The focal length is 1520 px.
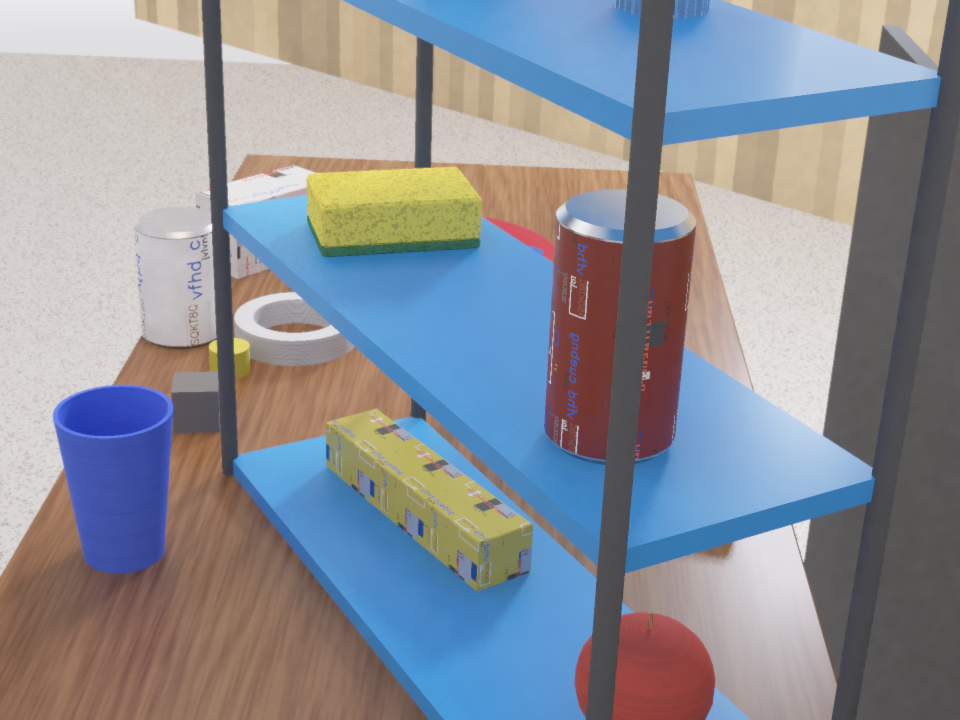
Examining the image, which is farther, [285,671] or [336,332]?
[336,332]

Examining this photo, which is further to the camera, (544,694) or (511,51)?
(544,694)

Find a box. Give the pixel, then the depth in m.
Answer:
(430, 499), 1.020 m

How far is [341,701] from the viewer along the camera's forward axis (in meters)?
0.90

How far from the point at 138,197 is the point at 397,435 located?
337.4cm

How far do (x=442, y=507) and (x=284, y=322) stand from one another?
439 millimetres

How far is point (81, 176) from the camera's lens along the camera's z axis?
445.9 centimetres

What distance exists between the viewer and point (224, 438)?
113.0 cm

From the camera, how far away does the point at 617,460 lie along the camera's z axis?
0.64m

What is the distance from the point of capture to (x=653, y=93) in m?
0.57

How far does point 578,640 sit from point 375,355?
0.23 m

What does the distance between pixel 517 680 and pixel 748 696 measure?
0.466 ft

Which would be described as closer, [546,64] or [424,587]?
[546,64]

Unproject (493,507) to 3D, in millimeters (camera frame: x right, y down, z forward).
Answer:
(9, 99, 1013)

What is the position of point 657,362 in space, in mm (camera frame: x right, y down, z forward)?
(84, 1, 718)

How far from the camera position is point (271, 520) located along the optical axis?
1083 millimetres

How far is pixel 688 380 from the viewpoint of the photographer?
32.69 inches

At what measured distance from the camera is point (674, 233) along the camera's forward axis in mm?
694
